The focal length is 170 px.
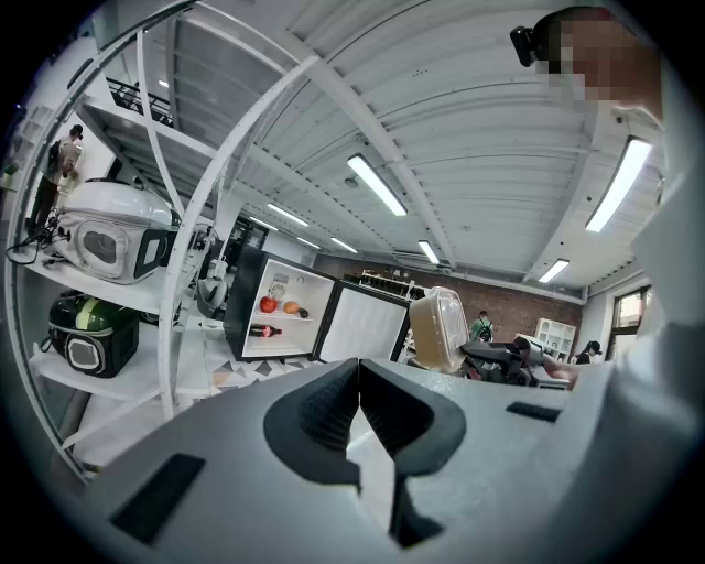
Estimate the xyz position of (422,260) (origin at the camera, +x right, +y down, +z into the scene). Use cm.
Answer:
(199.4, -58.2, 463.3)

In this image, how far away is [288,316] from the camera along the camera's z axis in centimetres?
76.3

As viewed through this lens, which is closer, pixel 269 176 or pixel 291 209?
pixel 269 176

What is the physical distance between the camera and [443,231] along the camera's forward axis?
3072mm

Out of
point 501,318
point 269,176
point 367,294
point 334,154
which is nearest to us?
point 367,294

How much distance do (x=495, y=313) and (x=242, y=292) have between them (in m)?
5.30

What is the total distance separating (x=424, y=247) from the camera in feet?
10.86

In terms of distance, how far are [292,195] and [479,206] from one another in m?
3.80

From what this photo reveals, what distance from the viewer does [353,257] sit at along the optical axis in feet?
17.48

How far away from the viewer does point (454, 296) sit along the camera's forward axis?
28.0cm

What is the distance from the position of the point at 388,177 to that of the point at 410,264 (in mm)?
3191

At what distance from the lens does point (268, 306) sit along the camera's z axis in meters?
0.69

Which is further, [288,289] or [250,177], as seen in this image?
[250,177]

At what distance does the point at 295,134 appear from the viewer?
173.9 centimetres

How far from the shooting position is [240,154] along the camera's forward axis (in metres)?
0.85

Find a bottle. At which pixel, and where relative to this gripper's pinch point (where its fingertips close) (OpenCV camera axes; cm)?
(264, 329), offset (-47.0, 20.4, 67.6)

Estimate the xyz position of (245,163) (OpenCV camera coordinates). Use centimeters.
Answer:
(-220.0, -236.8, 260.1)

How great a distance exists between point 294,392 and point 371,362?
2.02 inches
